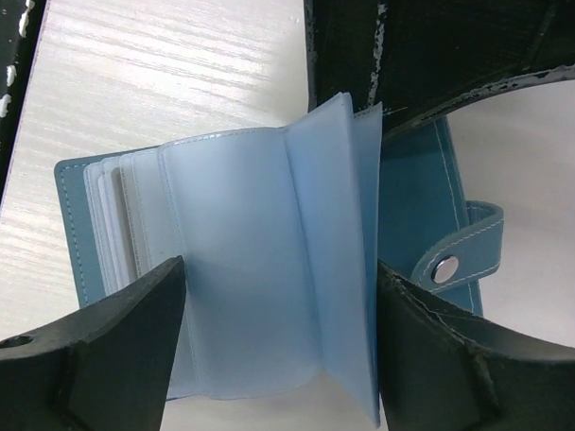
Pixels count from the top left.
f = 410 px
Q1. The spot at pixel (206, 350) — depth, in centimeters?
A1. ~14.6 centimeters

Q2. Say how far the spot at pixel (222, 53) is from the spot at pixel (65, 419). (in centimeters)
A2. ~14.6 centimeters

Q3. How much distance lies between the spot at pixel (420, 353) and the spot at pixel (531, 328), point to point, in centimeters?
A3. ~13.5 centimeters

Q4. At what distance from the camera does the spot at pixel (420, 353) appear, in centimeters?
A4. ~8.9 centimeters

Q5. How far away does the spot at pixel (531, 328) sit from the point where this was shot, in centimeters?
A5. ~19.2 centimeters

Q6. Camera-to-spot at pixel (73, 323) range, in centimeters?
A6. ~8.5 centimeters

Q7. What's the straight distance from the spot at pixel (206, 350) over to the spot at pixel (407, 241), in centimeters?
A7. ~8.1 centimeters

